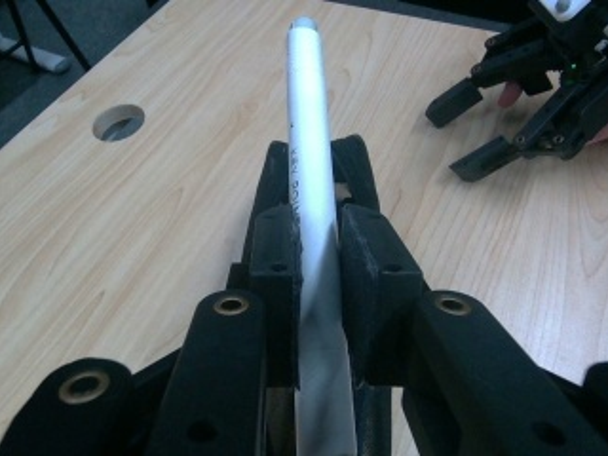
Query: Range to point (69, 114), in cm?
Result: roughly 38.2 cm
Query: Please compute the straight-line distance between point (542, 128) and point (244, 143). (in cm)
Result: roughly 21.6 cm
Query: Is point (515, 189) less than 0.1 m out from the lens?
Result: no
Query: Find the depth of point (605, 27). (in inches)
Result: roughly 9.2 in
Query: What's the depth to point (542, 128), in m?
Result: roughly 0.263 m
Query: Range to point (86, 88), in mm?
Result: roughly 402 mm
